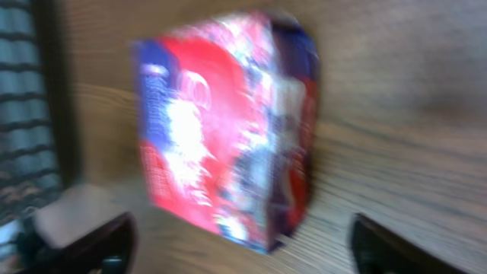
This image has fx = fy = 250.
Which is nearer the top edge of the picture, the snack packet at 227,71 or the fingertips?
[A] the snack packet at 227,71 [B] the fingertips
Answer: [A]
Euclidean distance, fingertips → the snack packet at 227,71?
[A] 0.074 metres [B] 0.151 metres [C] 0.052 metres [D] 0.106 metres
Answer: [A]
